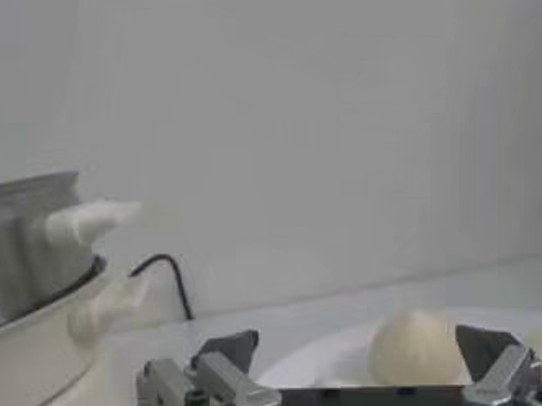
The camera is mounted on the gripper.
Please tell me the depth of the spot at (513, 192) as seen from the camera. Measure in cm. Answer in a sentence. Measured from the camera, the spot at (513, 192) is 70cm away.
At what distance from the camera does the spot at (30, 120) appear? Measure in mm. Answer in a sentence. The z-distance from the camera to the spot at (30, 120) is 704mm.
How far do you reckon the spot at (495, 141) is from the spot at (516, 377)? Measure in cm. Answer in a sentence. The estimated distance from the spot at (516, 377) to the spot at (495, 141) is 59cm.
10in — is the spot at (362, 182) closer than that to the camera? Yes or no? no
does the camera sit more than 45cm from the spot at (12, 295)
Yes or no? no
